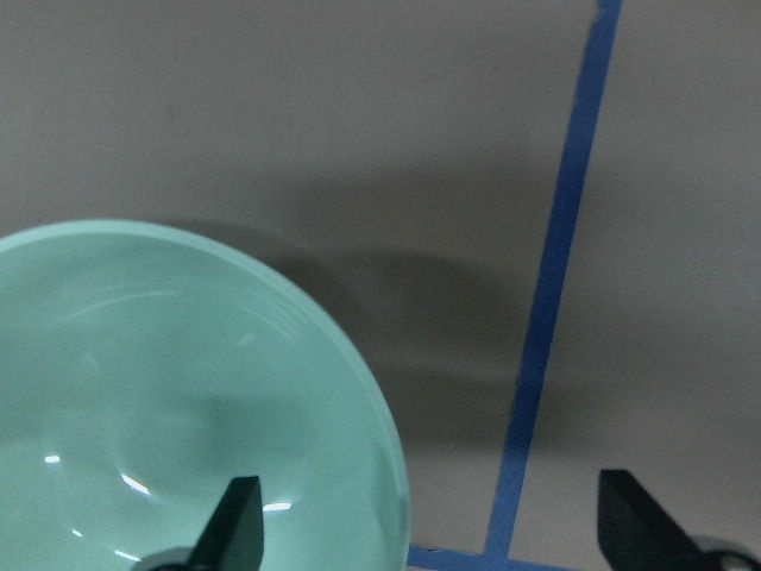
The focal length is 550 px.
Input: Tell me the along-axis distance from the gripper's tips to the green bowl at (170, 369). Roughly is fine.
Output: 0.04 m
Input: what sideways move puts the gripper in line with the green bowl at (170, 369)? Roughly is fine.
Output: left 0.09 m
